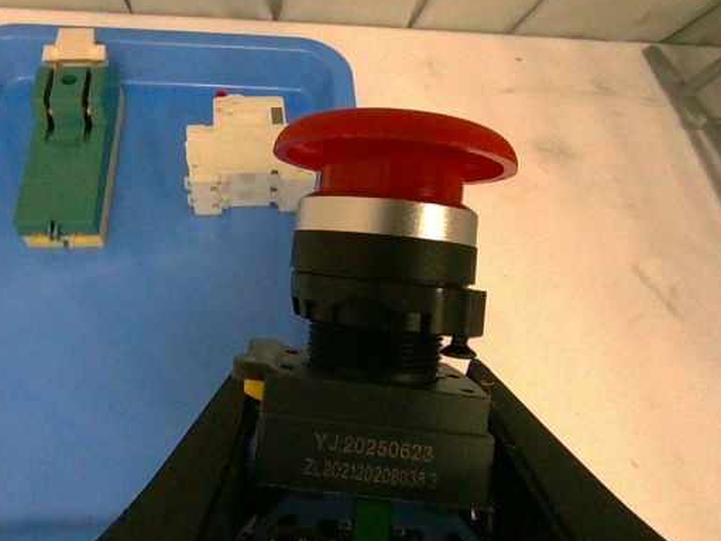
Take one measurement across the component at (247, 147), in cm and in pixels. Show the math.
Actual size ≈ 6.8 cm
Edge pixels: (245, 96), (251, 206)
Size in pixels = √((251 - 245)² + (206 - 96)²) = 110 px
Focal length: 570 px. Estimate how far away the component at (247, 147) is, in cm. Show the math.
Distance from the camera = focal length × actual size / size in pixels = 570 × 6.8 / 110 = 35.2 cm
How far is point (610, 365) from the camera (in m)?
0.327
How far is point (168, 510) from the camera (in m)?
0.064
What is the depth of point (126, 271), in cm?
31.9
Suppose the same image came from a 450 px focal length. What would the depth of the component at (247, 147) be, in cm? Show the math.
Distance from the camera = focal length × actual size / size in pixels = 450 × 6.8 / 110 = 27.8 cm
